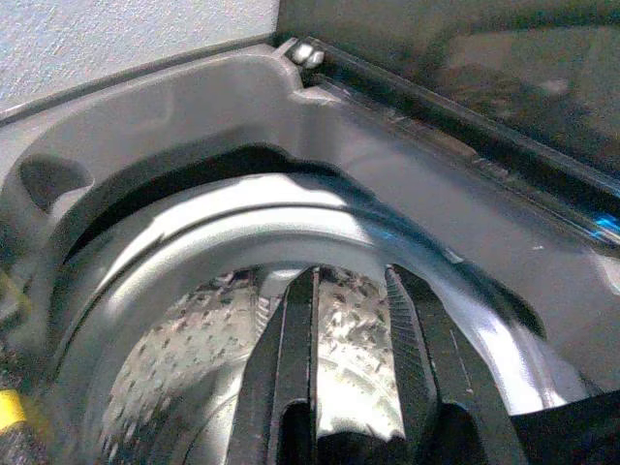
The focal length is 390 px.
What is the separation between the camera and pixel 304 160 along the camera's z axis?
36.7 centimetres

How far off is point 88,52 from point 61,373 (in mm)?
248

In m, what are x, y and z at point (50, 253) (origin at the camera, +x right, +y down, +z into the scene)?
(-0.178, 0.017, 0.266)

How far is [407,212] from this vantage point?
1.009 feet

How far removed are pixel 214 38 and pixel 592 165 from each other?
11.78 inches

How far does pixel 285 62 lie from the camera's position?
0.34 meters

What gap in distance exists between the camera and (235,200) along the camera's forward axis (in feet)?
1.30

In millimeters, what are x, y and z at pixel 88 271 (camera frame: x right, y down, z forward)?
(-185, 36, 323)

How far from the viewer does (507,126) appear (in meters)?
0.25

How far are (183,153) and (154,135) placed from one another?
0.03m

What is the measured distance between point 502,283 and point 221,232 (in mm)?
257

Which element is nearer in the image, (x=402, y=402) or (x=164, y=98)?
(x=402, y=402)

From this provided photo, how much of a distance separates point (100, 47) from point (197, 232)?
0.17 m

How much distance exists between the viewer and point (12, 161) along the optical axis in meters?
0.24

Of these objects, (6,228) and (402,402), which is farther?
(6,228)

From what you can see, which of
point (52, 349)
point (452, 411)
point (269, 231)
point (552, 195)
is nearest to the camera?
point (452, 411)

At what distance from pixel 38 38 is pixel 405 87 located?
25.4 cm

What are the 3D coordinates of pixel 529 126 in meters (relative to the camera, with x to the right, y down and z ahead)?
(0.134, -0.062, 0.239)

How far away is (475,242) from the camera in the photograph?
0.27m

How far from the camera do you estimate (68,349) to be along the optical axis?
12.37 inches

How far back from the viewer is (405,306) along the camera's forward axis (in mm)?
90

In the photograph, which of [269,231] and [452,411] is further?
[269,231]

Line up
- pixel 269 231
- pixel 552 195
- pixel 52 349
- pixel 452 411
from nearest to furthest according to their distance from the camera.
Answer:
pixel 452 411
pixel 552 195
pixel 52 349
pixel 269 231
